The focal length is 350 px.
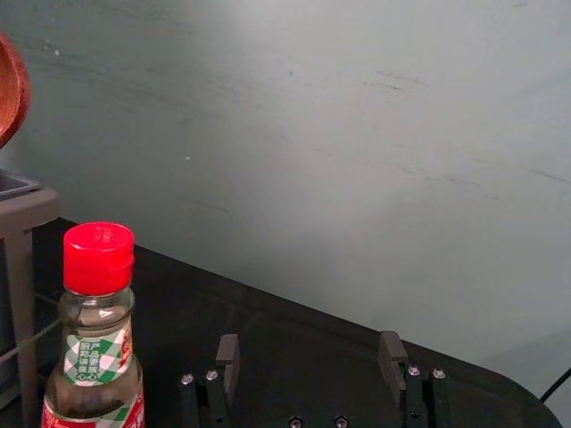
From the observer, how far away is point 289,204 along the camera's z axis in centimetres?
70.4

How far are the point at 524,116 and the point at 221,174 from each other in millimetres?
541

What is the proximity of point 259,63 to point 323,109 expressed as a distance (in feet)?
0.466

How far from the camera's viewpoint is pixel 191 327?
0.348m

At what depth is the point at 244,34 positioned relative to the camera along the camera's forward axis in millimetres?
620

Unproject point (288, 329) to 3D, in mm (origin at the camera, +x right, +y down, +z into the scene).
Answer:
(4, 122, 371)

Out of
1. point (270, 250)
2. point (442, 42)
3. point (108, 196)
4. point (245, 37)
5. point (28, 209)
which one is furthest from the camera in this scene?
point (108, 196)

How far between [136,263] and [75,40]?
55.5 cm

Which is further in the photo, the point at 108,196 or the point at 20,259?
the point at 108,196

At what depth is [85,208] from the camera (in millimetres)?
835

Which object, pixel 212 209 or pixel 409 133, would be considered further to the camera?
pixel 212 209

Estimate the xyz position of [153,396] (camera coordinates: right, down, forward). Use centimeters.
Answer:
(-10.5, 14.5, 27.9)

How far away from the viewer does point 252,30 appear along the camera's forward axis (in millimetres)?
615

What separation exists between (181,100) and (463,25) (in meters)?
0.506

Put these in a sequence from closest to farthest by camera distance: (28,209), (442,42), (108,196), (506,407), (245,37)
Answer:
(28,209) → (506,407) → (442,42) → (245,37) → (108,196)

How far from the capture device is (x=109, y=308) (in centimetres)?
16.9

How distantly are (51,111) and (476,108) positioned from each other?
0.859 m

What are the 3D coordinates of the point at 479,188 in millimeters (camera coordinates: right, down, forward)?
(338, -46, 607)

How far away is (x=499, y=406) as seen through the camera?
34.4cm

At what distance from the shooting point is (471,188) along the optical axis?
611 mm

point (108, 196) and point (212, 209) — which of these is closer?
point (212, 209)

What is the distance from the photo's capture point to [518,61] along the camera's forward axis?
53.4 cm

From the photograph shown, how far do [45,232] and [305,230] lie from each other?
44.0 cm
